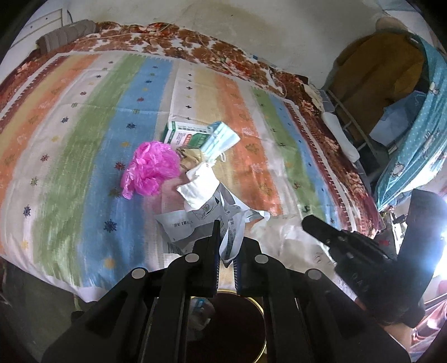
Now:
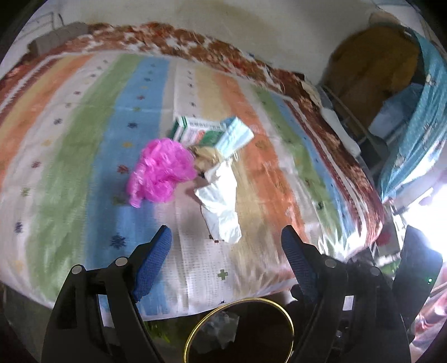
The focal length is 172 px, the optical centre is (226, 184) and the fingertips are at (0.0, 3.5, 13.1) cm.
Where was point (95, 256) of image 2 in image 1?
[91, 238]
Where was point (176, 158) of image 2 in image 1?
[163, 158]
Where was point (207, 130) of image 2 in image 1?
[195, 133]
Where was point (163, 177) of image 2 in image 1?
[151, 174]
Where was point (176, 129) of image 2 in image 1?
[167, 132]
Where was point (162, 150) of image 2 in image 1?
[151, 151]
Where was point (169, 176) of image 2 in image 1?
[157, 174]
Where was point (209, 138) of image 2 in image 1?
[196, 141]
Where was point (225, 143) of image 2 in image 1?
[211, 145]
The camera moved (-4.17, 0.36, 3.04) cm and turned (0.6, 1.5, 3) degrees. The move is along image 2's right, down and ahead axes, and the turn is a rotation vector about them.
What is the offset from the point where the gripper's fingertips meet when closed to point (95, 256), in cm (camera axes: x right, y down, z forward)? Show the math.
Same point in image 1: (91, 238)
Lens distortion: too large to triangulate
Depth ≈ 16.1 cm
Right of the camera ≈ -17.0 cm
Down from the camera ≈ 9.4 cm
Offset = (right, down, depth) - fingertips = (-17.0, 9.4, 16.1) - (0.0, 3.5, 13.1) = (-17.0, 5.9, 3.0) cm
Between the fingers? no
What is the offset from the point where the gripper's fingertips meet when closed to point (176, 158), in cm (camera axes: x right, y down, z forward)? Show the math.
Same point in image 1: (163, 158)
Lens distortion: too large to triangulate
Depth ≈ 23.8 cm
Right of the camera ≈ -7.1 cm
Down from the camera ≈ -3.7 cm
Offset = (right, down, depth) - fingertips = (-7.1, -3.7, 23.8) - (0.0, 3.5, 13.1) = (-7.1, -7.2, 10.7) cm
Between the fingers? no
